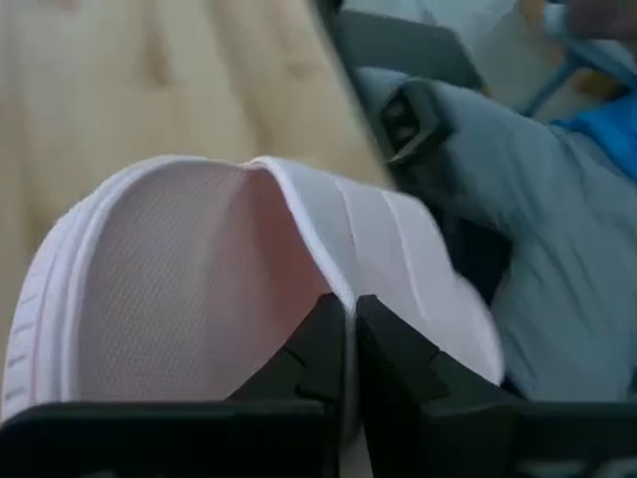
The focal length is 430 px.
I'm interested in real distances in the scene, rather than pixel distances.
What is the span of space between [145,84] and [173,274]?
20.2 cm

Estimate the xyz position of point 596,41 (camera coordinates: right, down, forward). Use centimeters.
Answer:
(50.9, -36.1, 78.6)

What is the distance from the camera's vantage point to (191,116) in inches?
10.80

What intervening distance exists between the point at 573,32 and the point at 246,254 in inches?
34.84

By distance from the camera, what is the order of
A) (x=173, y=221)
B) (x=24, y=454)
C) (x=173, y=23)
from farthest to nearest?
1. (x=173, y=23)
2. (x=173, y=221)
3. (x=24, y=454)

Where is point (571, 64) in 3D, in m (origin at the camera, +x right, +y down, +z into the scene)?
(0.506, -0.350, 0.860)

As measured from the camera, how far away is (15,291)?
0.623ft

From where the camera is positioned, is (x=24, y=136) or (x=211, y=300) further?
(x=24, y=136)

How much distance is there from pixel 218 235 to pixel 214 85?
20.0 cm

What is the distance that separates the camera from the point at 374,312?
0.092 metres

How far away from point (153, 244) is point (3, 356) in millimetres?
120

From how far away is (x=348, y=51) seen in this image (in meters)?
0.372

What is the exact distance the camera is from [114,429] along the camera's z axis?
1.37 inches

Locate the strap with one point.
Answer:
[352,239]

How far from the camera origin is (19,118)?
0.227 metres

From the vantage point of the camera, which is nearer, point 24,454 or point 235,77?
point 24,454

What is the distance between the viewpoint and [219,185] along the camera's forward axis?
5.18 inches

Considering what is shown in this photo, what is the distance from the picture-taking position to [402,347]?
75 mm
